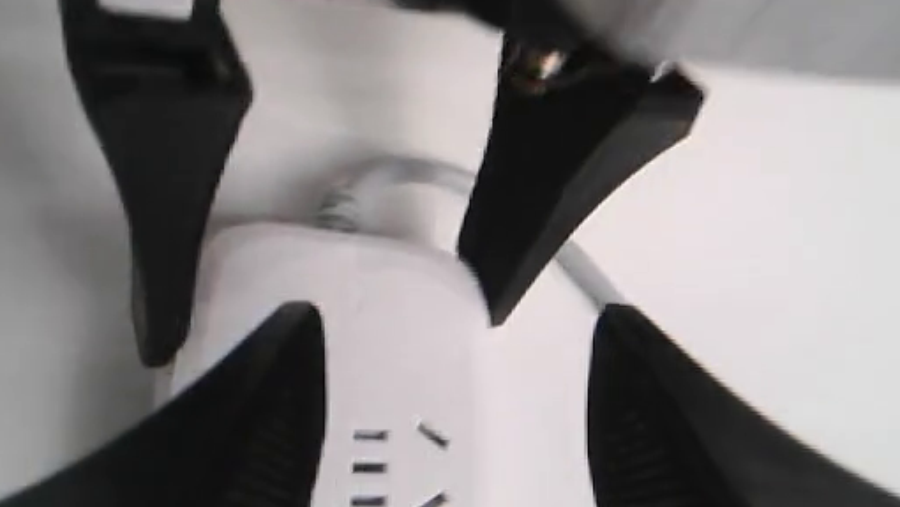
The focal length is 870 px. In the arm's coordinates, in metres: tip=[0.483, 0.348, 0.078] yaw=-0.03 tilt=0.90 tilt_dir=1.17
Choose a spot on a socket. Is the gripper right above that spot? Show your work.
Socket: at (397, 467)
Where the gripper would land: (270, 485)
Gap right in the picture ≈ 0.020 m
Gap up in the picture ≈ 0.002 m
Picture right, in the arm's axes = (cos(yaw), sin(yaw)) = (cos(-0.03), sin(-0.03)) = (1.000, -0.030)
Picture up, in the arm's axes = (-sin(yaw), cos(yaw)) = (0.030, 1.000)
Move = gap right × picture right + gap up × picture up = 0.020 × (1.000, -0.030) + 0.002 × (0.030, 1.000) = (0.020, 0.001) m
Goal = tip + move = (0.483, 0.348) + (0.020, 0.001) = (0.503, 0.349) m
Distance to move = √(0.020² + 0.001²) = 0.02002 m
Lined up (within 0.02 m)? 0.02002 ≥ 0.02, so no
